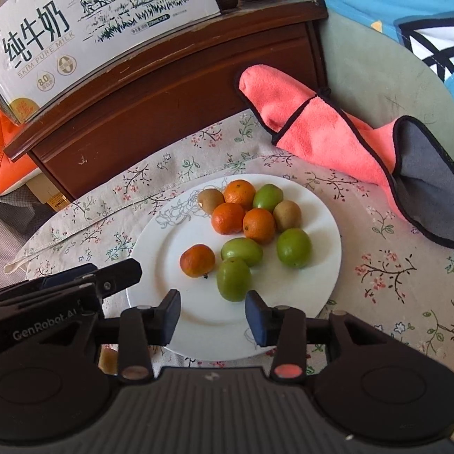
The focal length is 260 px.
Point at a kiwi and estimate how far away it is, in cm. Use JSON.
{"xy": [287, 213], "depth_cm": 22.0}
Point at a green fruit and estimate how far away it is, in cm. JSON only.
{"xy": [233, 275], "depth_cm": 19.6}
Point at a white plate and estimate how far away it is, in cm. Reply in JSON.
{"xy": [211, 328], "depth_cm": 19.7}
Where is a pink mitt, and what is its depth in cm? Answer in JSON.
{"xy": [398, 156], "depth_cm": 20.8}
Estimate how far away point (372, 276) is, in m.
0.183
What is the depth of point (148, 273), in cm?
25.2
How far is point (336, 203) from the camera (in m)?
0.245
